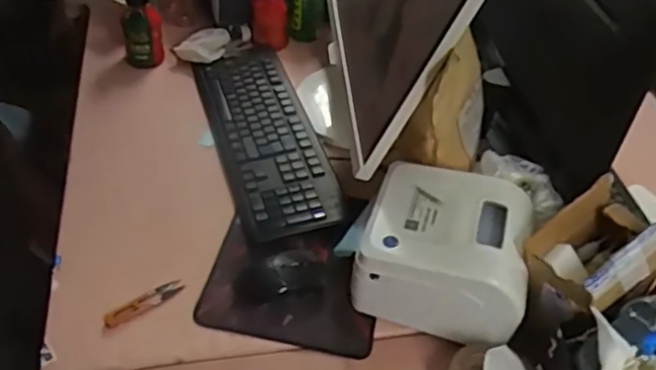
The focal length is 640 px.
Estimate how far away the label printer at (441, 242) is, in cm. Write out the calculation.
Endpoints: (446, 168), (447, 339)
True size ≈ 20.9 cm
Size in pixels = √((447 − 446)² + (339 − 168)²) = 171 px
Depth = focal length × true size / size in pixels = 640 × 20.9 / 171 = 78.2 cm
